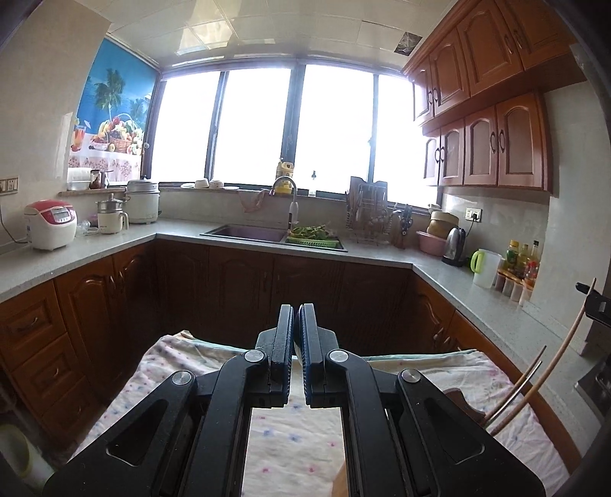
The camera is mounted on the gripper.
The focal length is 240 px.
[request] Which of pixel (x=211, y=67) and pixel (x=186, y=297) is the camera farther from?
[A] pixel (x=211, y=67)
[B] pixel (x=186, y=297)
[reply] [A]
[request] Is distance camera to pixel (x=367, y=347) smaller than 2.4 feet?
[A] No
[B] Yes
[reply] [A]
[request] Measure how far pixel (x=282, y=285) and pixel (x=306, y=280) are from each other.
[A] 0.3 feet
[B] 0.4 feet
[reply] [B]
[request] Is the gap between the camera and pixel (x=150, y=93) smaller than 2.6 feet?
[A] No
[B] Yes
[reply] [A]
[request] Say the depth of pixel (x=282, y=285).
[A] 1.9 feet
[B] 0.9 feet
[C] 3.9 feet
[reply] [C]
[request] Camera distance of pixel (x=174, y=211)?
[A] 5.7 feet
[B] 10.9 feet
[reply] [A]
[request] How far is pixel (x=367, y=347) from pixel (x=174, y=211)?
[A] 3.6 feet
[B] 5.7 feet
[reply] [B]
